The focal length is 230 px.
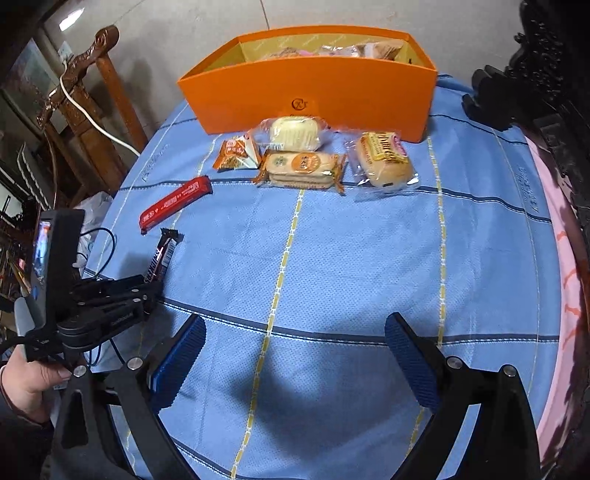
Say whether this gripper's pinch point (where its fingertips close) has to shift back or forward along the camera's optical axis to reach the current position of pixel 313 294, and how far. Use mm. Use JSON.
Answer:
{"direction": "forward", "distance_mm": 73}

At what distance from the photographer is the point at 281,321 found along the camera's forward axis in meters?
0.198

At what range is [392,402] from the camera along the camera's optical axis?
0.495 feet

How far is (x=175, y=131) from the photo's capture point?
355 millimetres

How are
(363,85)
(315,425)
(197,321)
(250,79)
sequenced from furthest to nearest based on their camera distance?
(250,79)
(363,85)
(315,425)
(197,321)

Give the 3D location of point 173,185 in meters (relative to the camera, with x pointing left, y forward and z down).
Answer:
(0.179, 0.293, -0.098)

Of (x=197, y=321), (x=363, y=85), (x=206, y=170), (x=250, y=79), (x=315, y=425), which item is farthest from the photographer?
(x=206, y=170)

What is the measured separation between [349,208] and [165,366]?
0.692 ft

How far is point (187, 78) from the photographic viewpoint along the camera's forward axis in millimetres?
214

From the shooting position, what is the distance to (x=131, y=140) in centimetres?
38.9

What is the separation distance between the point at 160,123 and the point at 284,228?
666mm

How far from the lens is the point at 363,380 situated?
0.540 feet

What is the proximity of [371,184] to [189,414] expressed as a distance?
0.317 meters

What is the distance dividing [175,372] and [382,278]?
178mm

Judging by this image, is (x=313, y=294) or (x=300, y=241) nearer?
(x=313, y=294)

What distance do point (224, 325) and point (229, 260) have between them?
6.7 centimetres

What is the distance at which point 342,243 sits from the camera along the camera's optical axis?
216mm

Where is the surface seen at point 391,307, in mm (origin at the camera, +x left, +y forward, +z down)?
(-86, 183, 49)

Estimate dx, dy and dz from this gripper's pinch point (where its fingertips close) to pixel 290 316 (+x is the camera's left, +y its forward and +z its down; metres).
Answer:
(0.004, 0.069, 0.022)

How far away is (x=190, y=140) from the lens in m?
0.329

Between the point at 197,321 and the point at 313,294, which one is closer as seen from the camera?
the point at 197,321

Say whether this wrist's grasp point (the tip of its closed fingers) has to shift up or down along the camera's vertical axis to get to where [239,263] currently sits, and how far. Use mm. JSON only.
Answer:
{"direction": "up", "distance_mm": 24}

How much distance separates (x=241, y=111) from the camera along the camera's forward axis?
268 millimetres

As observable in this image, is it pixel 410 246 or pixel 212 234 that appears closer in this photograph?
pixel 410 246

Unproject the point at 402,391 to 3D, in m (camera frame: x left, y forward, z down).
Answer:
(-0.093, 0.153, 0.120)

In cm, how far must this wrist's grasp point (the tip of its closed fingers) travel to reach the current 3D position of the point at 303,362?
7.9

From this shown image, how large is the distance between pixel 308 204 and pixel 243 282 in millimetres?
105
